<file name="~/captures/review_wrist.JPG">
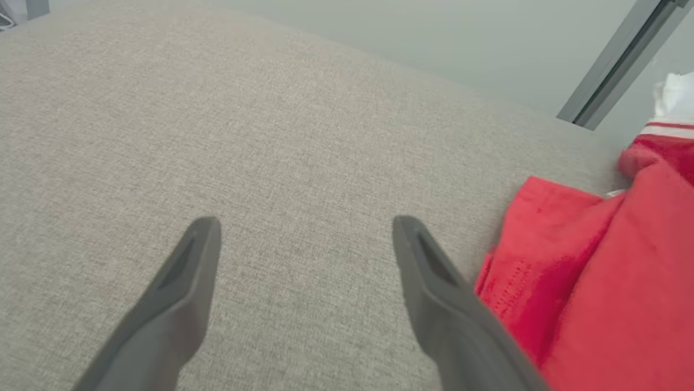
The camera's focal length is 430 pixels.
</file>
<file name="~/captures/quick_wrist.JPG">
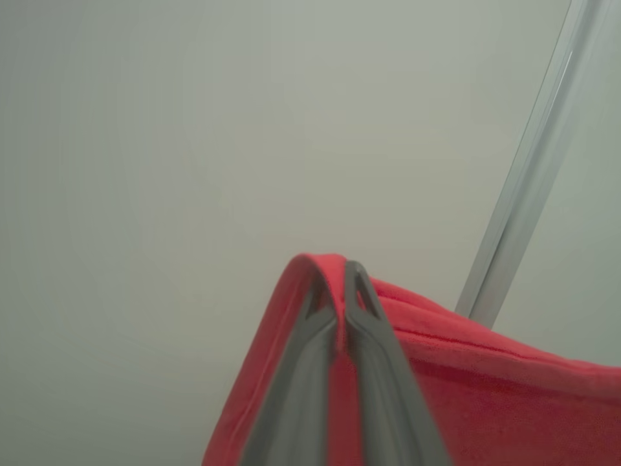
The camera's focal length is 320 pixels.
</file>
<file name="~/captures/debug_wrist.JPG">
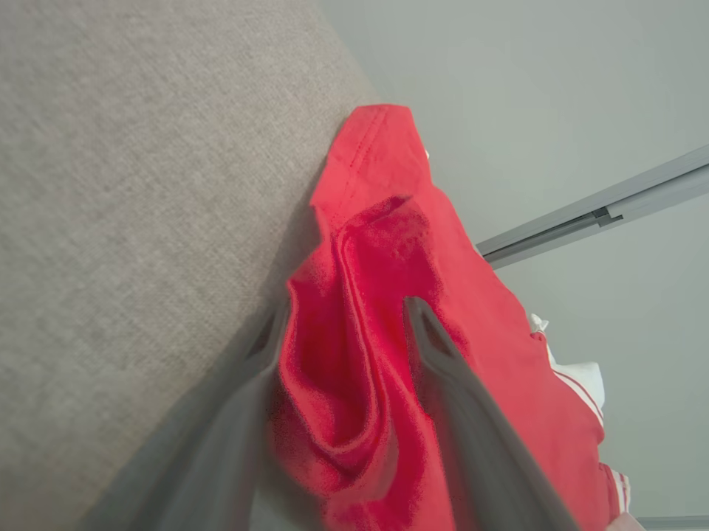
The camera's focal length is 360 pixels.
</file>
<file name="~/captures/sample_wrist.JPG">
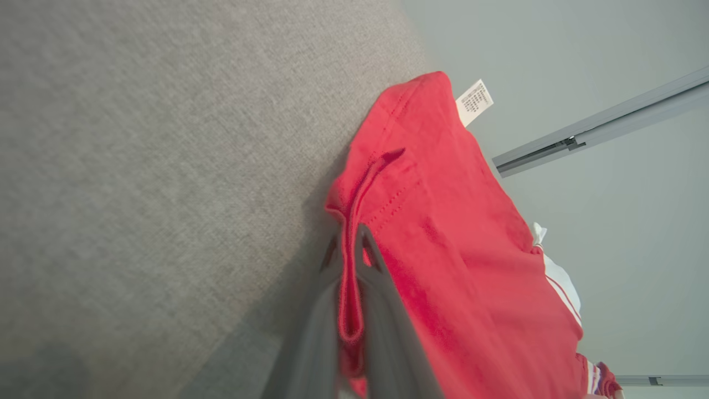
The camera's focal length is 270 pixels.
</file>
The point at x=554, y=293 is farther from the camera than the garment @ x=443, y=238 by 13.8 centimeters.
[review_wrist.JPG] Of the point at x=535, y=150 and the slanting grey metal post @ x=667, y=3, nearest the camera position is the point at x=535, y=150.
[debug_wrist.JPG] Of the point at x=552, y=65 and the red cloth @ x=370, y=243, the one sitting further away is the point at x=552, y=65.
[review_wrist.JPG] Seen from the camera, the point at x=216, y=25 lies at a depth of 36.9 centimeters.
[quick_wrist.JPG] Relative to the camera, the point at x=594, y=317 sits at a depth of 45.3 centimeters.
